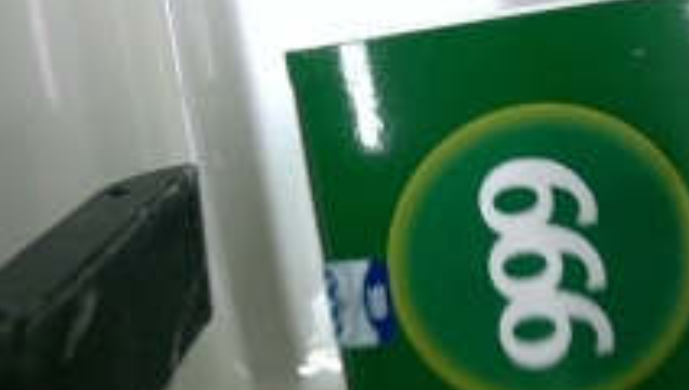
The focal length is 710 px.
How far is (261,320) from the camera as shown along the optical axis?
0.710 ft

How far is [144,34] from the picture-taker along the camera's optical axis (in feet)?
0.68

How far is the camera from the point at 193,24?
0.21m

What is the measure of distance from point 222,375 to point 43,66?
103 mm

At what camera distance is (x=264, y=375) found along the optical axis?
0.720 ft

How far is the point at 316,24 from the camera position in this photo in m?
0.20

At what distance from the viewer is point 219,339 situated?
0.721ft

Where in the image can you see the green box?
(531, 248)

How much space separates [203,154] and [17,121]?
54mm

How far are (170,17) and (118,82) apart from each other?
0.02 meters

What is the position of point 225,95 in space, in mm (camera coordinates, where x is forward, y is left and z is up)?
(207, 33, 29)

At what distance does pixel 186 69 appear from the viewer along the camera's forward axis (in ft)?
0.68

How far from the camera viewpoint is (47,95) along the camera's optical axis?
215mm

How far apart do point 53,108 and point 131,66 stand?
0.03 m

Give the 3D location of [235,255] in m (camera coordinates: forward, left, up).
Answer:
(0.214, 0.030, -0.017)
